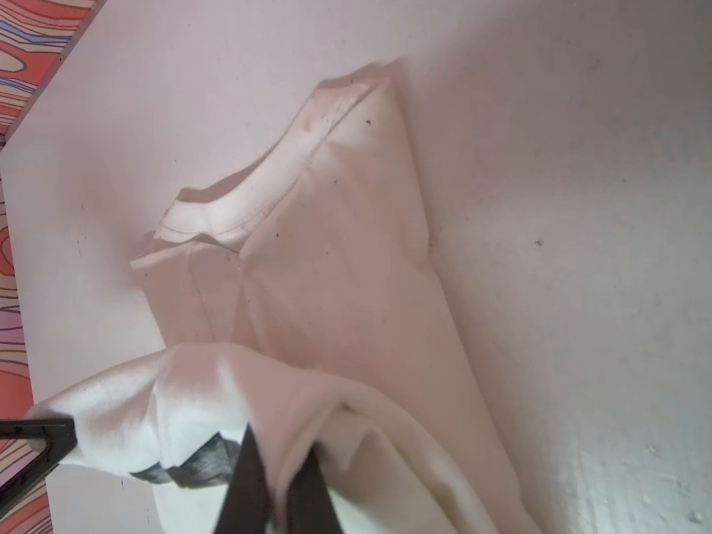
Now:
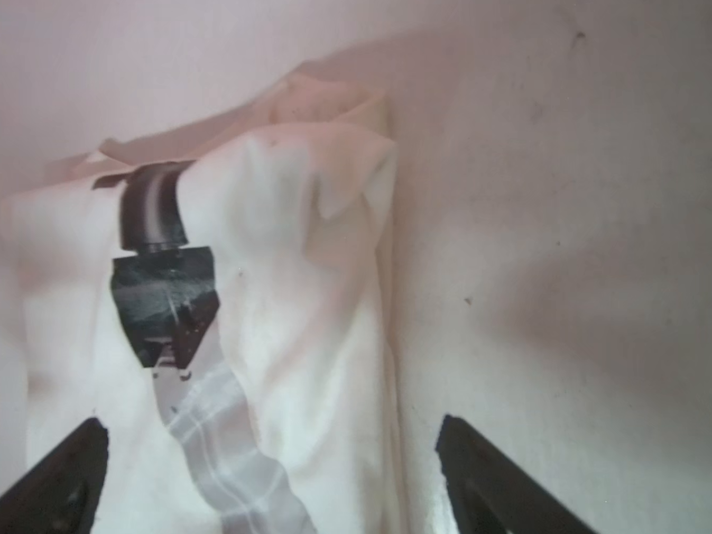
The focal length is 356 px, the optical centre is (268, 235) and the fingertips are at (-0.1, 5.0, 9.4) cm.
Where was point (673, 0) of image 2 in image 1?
out of view
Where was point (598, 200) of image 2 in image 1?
[660, 136]
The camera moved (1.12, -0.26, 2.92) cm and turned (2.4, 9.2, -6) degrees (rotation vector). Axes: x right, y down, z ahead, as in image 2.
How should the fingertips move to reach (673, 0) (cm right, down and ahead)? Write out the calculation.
Match in image 1: out of view, so can't triangulate
Estimated depth ≈ 9.6 cm
Right of the camera ≈ 11.0 cm
Down from the camera ≈ -5.9 cm
Offset = (right, down, depth) − fingertips = (11.0, -5.9, 9.6) − (-0.1, 5.0, 9.4) = (11.1, -10.9, 0.2) cm
Is that point where the fingertips would close? no
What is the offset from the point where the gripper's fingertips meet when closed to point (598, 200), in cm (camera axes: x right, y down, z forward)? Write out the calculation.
Match in image 1: (660, 136)
Lens distortion: small
Without the rotation = (660, 136) rotated by (-2.4, -9.2, 6) degrees = (555, 197)
Disparity in x = 555 − 598 = -43 px
Pixels from centre = 555 − 268 = 287 px
Depth = (focal length × move right − pixels from centre × move ahead) / disparity = (356 × 1.12 − 287 × 2.92) / (-43) = (398.72 − 838.04) / (-43) = -439.32 / (-43) = 10.2 cm
Right of the camera = (x − centre x) × depth / focal length = (598 − 268) × 10.2 / 356 = 9.5 cm
Down from the camera = (y − centre y) × depth / focal length = (200 − 235) × 10.2 / 356 = -1.0 cm
Offset = (right, down, depth) − fingertips = (9.5, -1.0, 10.2) − (-0.1, 5.0, 9.4) = (9.6, -6.0, 0.8) cm
Is that point where the fingertips would close? no
